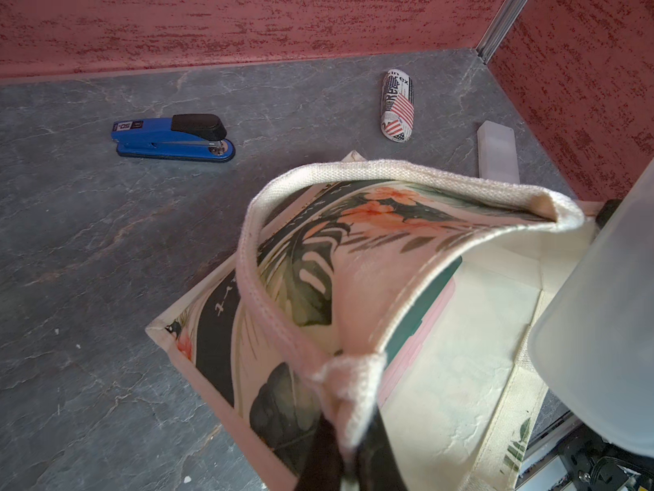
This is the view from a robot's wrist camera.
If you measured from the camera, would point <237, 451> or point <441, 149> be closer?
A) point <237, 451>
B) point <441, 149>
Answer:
A) point <237, 451>
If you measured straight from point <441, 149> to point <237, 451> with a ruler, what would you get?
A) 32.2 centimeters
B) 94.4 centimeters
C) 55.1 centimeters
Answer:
C) 55.1 centimeters
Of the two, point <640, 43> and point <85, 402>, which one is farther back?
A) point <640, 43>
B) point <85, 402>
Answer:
A) point <640, 43>
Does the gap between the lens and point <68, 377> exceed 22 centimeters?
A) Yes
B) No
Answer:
A) Yes
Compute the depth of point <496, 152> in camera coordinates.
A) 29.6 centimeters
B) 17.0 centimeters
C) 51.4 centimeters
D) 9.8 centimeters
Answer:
C) 51.4 centimeters
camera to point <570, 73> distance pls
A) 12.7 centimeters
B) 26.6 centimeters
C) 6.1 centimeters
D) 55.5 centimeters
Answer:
D) 55.5 centimeters
